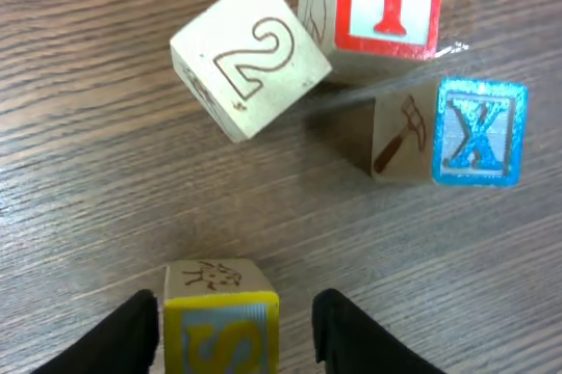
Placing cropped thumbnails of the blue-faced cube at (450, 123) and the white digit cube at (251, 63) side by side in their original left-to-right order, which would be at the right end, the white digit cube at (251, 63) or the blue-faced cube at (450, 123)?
the blue-faced cube
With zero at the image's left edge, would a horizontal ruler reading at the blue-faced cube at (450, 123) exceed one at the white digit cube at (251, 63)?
yes
